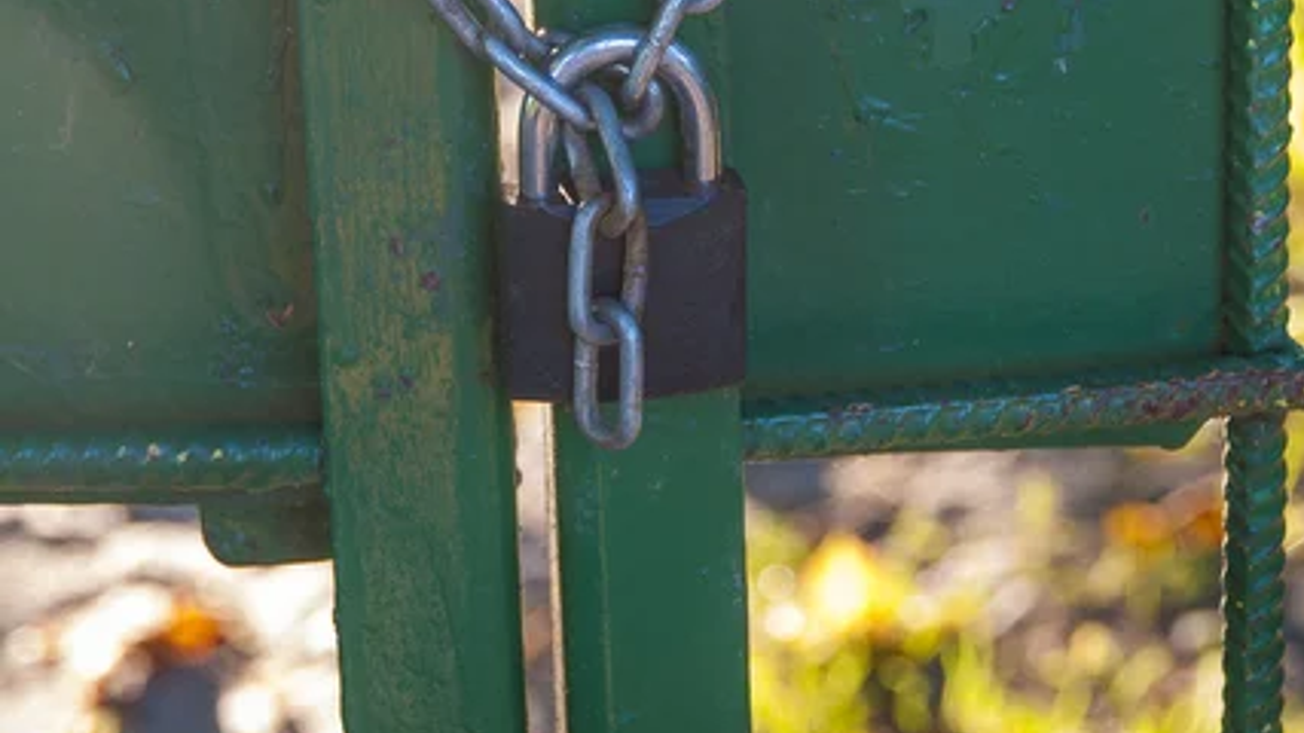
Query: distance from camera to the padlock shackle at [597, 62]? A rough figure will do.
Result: 72 centimetres
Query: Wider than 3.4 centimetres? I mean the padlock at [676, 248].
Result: Yes
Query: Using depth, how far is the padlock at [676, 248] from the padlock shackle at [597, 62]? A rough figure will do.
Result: 4 centimetres
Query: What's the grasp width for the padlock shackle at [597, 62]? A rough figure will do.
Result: 4 centimetres
